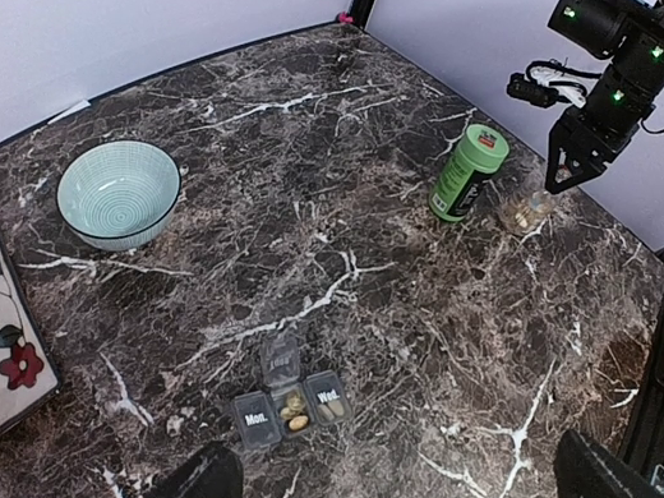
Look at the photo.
Which is farther from the fingertips of the gripper in this image, the bottle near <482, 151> or the flowered square plate near <24, 372>?
bottle
depth check: moving the lid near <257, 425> to the bottle, does it go closer to the camera or farther from it?
farther
To line up with the lid, should the gripper slide right or left?
left
In the image, should the bottle move up or down to reach the lid?
down
